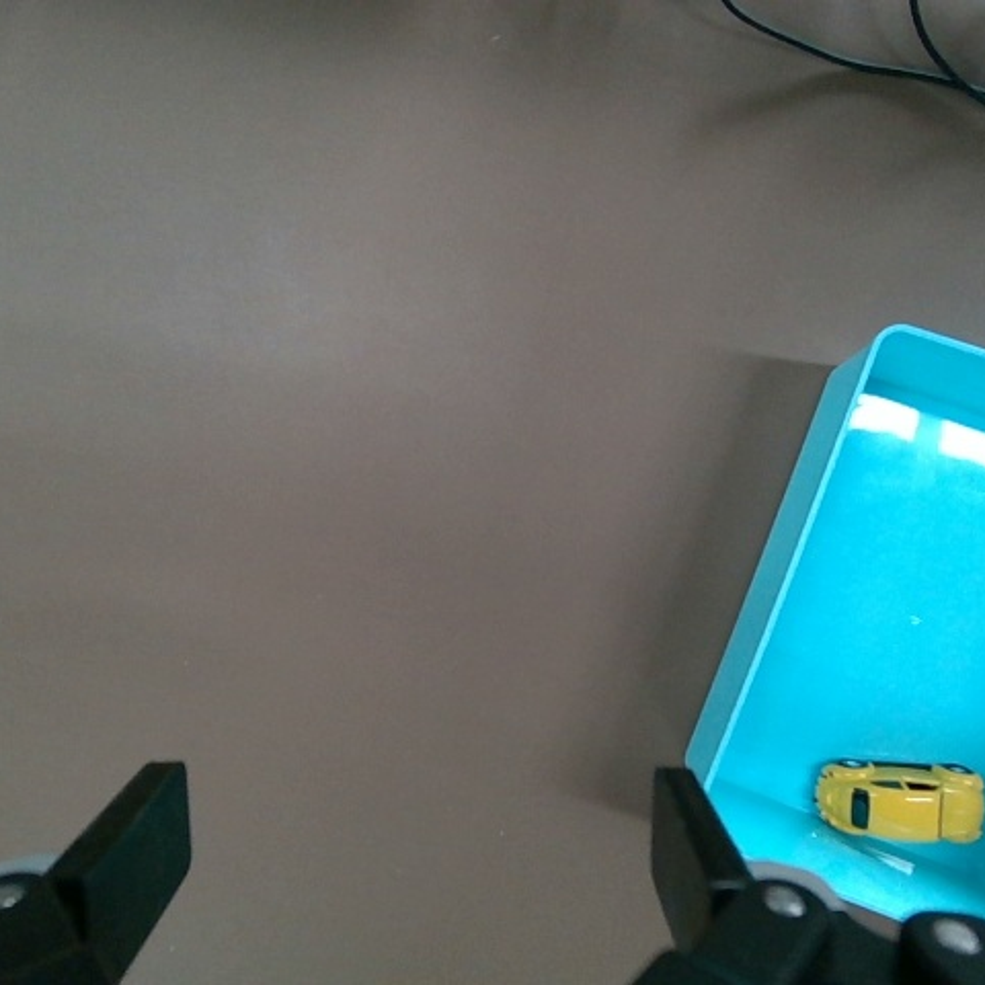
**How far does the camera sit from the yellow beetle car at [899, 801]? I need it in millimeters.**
approx. 514 millimeters

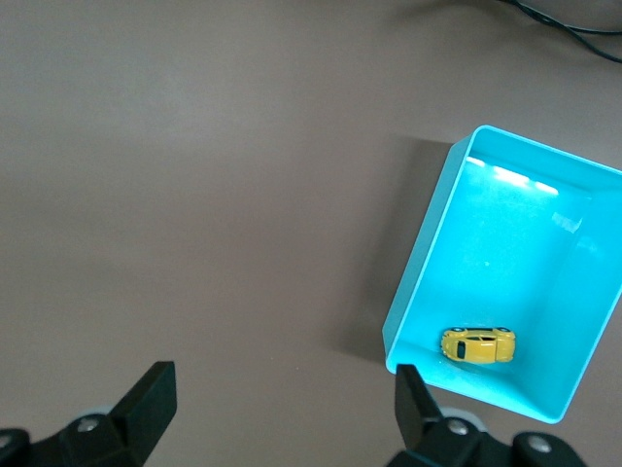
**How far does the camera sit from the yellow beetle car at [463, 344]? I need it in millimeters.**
approx. 527 millimeters

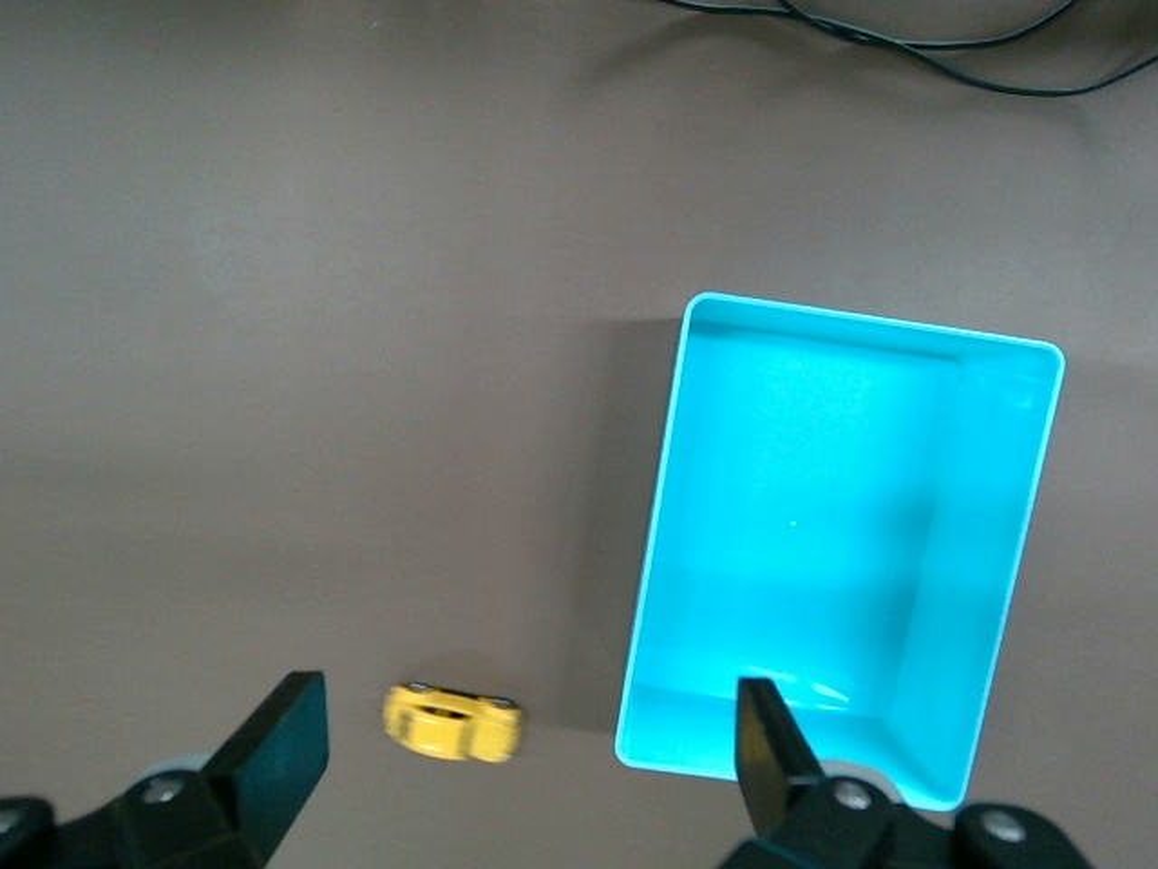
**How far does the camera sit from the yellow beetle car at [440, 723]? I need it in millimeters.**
approx. 554 millimeters

